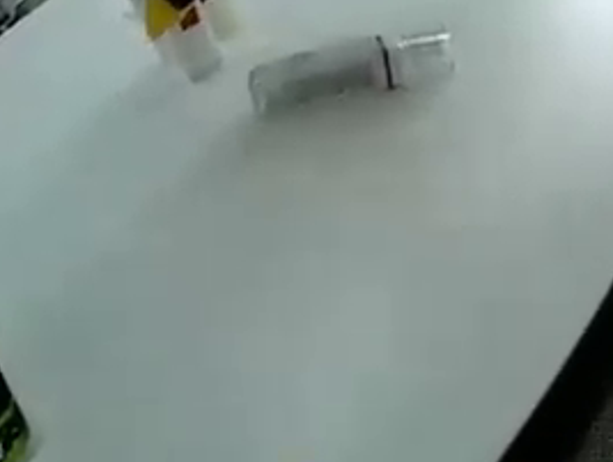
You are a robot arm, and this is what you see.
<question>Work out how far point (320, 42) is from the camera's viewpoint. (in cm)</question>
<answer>34.7</answer>
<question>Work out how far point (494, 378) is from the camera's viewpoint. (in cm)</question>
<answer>15.8</answer>
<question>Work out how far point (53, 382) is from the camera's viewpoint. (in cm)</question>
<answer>21.6</answer>
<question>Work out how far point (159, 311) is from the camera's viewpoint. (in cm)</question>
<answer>22.3</answer>
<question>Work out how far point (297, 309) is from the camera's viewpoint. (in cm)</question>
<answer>20.2</answer>
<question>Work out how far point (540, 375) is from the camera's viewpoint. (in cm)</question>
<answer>15.3</answer>
